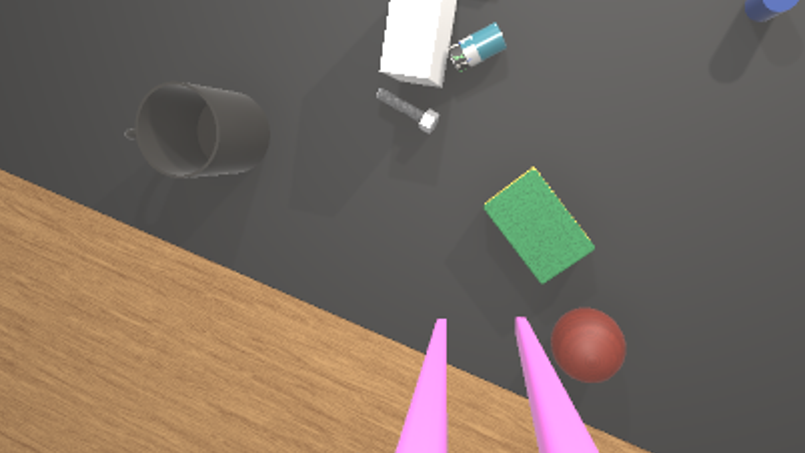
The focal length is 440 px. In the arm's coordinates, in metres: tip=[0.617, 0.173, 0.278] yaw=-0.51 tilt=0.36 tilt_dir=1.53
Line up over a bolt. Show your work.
Bolt: at (407, 109)
Where the gripper would land: (509, 210)
Gap right in the image: about -0.100 m
Gap up in the image: about 0.099 m
Image right, in the arm's axes = (cos(yaw), sin(yaw)) = (cos(-0.51), sin(-0.51)) = (0.873, -0.488)
Image up, in the arm's axes = (-sin(yaw), cos(yaw)) = (0.488, 0.873)
Move = gap right * image right + gap up * image up = -0.100 * (0.873, -0.488) + 0.099 * (0.488, 0.873) = (-0.039, 0.135) m
New position = tip + move = (0.617, 0.173) + (-0.039, 0.135) = (0.578, 0.308) m
Distance to move = sqrt((-0.039)^2 + 0.135^2) = 0.141 m
Lined up already (within 0.02 m)? 0.141 >= 0.02, so no
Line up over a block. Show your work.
Block: at (419, 19)
Where the gripper would land: (509, 210)
Gap right in the image: about -0.074 m
Gap up in the image: about 0.169 m
Image right, in the arm's axes = (cos(yaw), sin(yaw)) = (cos(-0.51), sin(-0.51)) = (0.873, -0.488)
Image up, in the arm's axes = (-sin(yaw), cos(yaw)) = (0.488, 0.873)
Move = gap right * image right + gap up * image up = -0.074 * (0.873, -0.488) + 0.169 * (0.488, 0.873) = (0.018, 0.184) m
New position = tip + move = (0.617, 0.173) + (0.018, 0.184) = (0.635, 0.357) m
Distance to move = sqrt(0.018^2 + 0.184^2) = 0.185 m
Lined up already (within 0.02 m)? 0.185 >= 0.02, so no
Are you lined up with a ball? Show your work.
Ball: at (587, 345)
Where the gripper would land: (509, 210)
Gap right in the image: about 0.068 m
Gap up in the image: about -0.112 m
Image right, in the arm's axes = (cos(yaw), sin(yaw)) = (cos(-0.51), sin(-0.51)) = (0.873, -0.488)
Image up, in the arm's axes = (-sin(yaw), cos(yaw)) = (0.488, 0.873)
Move = gap right * image right + gap up * image up = 0.068 * (0.873, -0.488) + (-0.112) * (0.488, 0.873) = (0.005, -0.131) m
New position = tip + move = (0.617, 0.173) + (0.005, -0.131) = (0.622, 0.042) m
Distance to move = sqrt(0.005^2 + (-0.131)^2) = 0.131 m
Lined up (within 0.02 m)? 0.131 >= 0.02, so no
